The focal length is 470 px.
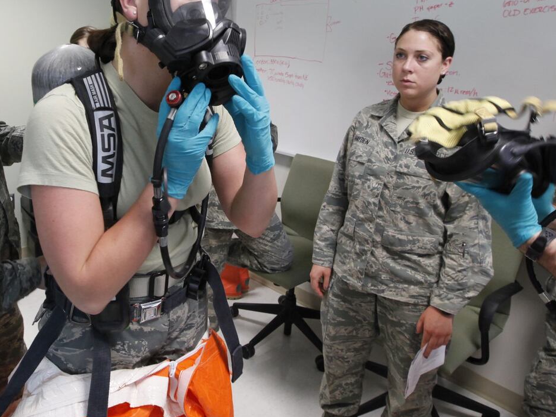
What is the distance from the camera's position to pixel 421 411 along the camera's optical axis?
185cm

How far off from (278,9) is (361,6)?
0.65 m

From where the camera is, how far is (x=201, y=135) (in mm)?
833

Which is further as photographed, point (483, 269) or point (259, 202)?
point (483, 269)

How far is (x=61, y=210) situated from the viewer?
0.79 metres

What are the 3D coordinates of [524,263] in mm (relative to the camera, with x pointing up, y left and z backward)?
(-241, -1089, -2186)

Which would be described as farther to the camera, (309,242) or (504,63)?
(309,242)

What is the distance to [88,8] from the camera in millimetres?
3492

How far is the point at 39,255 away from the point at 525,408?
82.6 inches

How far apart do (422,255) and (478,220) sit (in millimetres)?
224

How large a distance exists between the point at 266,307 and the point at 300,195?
0.72 meters

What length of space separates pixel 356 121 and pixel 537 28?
901 millimetres

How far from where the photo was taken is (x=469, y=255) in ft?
5.49

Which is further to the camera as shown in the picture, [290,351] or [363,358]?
[290,351]

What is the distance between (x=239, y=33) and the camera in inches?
33.0

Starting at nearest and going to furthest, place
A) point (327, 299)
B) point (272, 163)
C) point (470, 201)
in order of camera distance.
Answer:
point (272, 163) < point (470, 201) < point (327, 299)

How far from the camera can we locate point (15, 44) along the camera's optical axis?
3.17 metres

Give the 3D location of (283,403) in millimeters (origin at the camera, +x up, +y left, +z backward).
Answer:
(-953, -18, -2375)

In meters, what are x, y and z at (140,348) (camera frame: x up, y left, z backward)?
(-0.30, 0.30, -1.01)

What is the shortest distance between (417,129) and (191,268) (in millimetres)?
566

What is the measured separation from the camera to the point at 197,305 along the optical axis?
3.69ft

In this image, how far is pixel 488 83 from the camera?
87.2 inches

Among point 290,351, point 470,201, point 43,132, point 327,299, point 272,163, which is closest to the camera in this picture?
point 43,132
